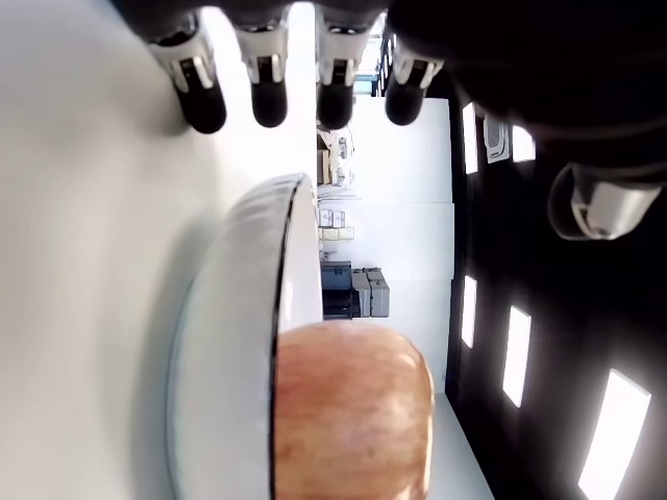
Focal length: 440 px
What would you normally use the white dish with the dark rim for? Holding or serving food
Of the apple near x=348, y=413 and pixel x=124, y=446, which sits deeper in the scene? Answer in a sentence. Out of the apple near x=348, y=413 and pixel x=124, y=446, the one further from the camera is the apple near x=348, y=413.
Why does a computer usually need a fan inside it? A fan moves hot air away so the computer's parts don't overheat.
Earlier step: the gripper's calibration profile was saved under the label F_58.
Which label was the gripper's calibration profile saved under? The calibration profile was saved under the label F_58.
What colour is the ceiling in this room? Black
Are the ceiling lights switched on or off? The ceiling lights are switched on.
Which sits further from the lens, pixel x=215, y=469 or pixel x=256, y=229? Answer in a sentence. Measured from the camera, the farther of pixel x=256, y=229 and pixel x=215, y=469 is pixel x=256, y=229.
